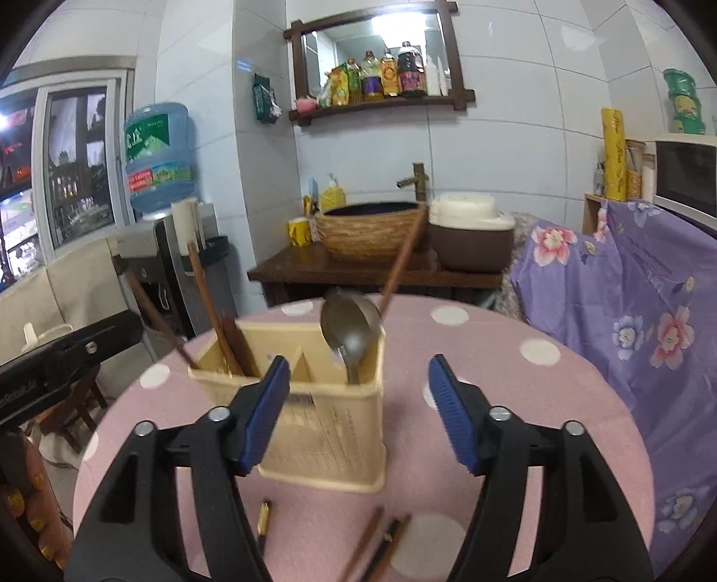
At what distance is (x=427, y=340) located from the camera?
44.1cm

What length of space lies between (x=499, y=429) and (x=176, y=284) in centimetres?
93.9

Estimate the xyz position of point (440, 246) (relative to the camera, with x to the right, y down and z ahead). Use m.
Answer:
(0.209, -0.109, 0.683)

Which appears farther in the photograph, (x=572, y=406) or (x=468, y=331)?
(x=468, y=331)

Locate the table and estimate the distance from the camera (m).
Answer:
(560, 403), 0.262 m

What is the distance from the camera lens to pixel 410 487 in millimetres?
213

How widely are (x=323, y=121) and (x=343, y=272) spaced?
733 mm

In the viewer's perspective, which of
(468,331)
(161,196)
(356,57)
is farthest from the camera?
(356,57)

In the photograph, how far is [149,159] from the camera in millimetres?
624

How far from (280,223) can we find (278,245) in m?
0.095

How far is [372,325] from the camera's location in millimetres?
190

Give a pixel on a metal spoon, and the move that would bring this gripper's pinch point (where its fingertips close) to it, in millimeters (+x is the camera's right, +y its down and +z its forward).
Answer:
(352, 331), offset (-6, -7, 58)

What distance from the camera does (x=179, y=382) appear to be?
1.233 feet

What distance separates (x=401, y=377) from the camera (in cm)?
36.8

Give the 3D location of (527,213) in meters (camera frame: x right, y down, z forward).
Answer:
(0.671, -0.302, 0.921)

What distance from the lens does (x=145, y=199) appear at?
0.685 metres

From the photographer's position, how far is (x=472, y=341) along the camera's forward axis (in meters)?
0.418

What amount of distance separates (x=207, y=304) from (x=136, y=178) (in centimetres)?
83.8

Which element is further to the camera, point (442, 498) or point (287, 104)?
point (287, 104)
